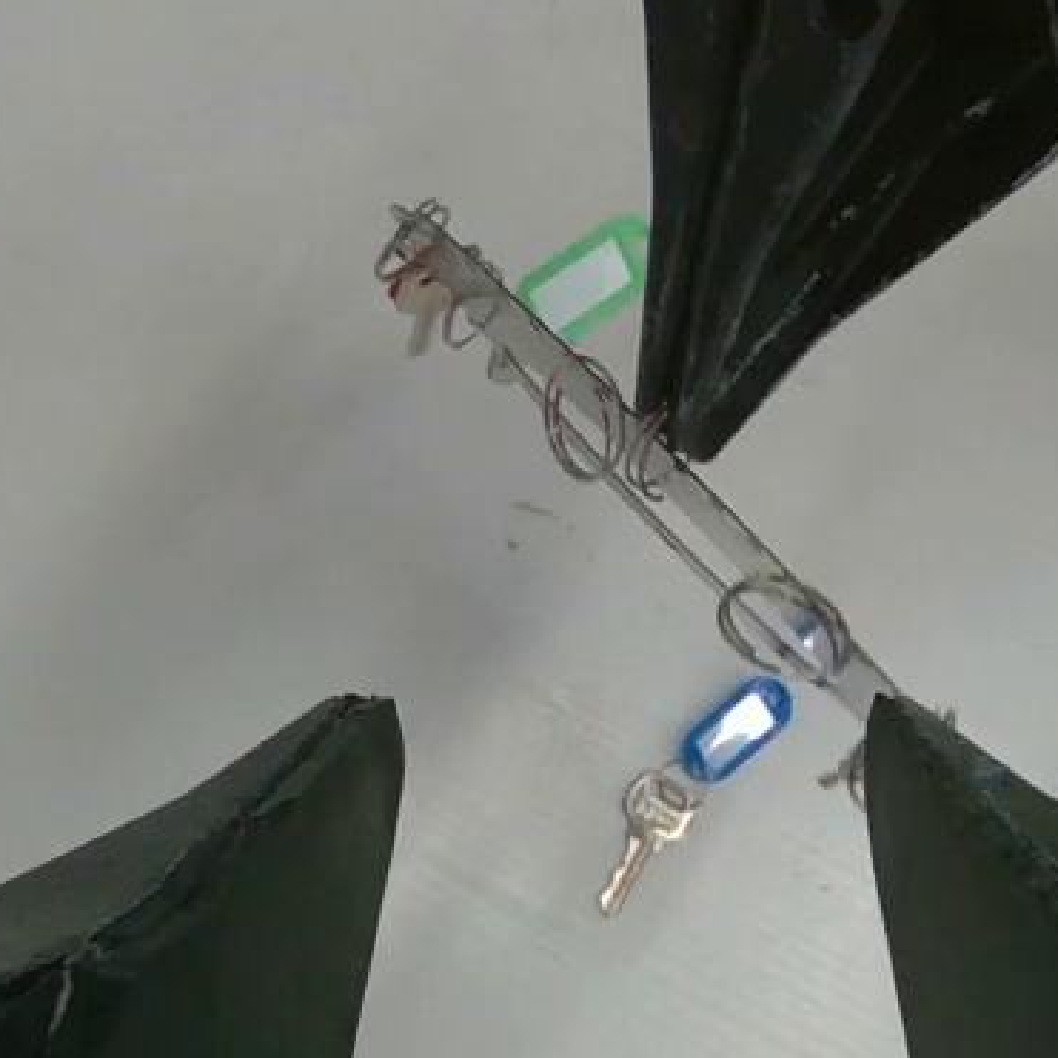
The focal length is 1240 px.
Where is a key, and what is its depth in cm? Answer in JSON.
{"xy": [660, 805], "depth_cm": 44.0}
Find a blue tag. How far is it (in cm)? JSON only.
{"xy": [742, 720], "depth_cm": 45.1}
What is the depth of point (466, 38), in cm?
50.5
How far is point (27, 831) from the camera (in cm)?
39.2
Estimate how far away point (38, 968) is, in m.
0.07
